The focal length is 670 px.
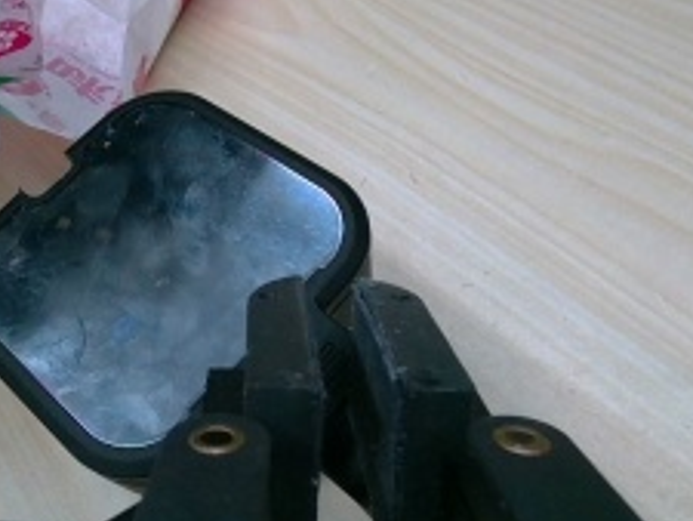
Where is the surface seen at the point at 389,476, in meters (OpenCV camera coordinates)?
(0.005, 0.025, 0.078)

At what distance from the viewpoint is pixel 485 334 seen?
21.1cm

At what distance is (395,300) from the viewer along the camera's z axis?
0.325 feet

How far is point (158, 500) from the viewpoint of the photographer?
0.193 ft

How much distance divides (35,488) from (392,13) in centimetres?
22.7

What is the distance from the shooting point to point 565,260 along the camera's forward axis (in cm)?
22.2

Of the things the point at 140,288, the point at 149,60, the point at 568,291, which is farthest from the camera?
the point at 149,60

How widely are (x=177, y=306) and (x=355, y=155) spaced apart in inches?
5.97

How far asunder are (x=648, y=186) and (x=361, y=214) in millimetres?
147

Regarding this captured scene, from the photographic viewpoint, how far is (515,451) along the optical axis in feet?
0.230

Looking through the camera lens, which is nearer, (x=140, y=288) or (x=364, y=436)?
(x=364, y=436)

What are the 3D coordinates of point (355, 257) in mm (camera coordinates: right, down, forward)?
(1, 0, 118)

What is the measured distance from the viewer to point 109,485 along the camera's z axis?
0.643ft

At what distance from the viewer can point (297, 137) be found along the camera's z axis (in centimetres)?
25.8

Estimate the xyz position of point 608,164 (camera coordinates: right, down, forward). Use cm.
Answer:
(8.8, -3.2, 23.9)

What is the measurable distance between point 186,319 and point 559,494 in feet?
0.215

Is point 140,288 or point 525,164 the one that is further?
point 525,164

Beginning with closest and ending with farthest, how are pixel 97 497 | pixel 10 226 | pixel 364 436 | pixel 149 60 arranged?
pixel 364 436
pixel 10 226
pixel 97 497
pixel 149 60

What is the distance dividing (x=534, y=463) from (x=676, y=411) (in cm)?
14.8

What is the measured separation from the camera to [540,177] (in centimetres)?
23.9

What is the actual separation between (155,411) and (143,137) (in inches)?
2.62

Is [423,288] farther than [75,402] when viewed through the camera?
Yes

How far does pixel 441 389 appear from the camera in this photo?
7.5 cm
